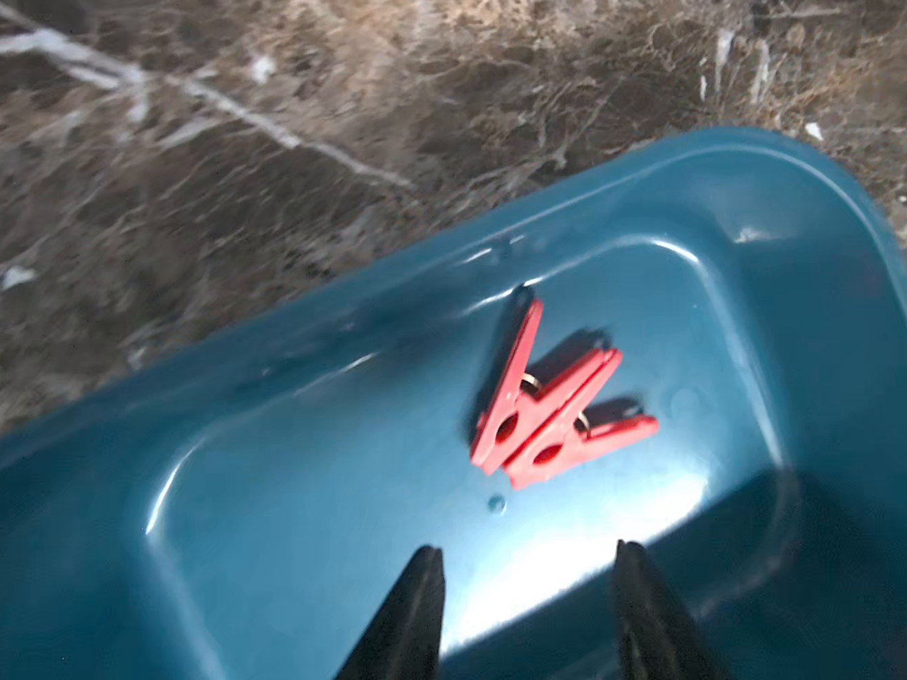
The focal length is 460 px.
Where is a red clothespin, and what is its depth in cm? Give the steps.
Pixel: (531, 441)
Opposite edges: (533, 482), (603, 349)
Apparent size = √((603 - 533)² + (482 - 349)²) = 150 px
True size ≈ 4.9 cm
Depth = focal length × true size / apparent size = 460 × 4.9 / 150 = 15.0 cm
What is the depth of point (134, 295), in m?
0.154
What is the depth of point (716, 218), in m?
0.153
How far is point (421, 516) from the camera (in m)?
0.163
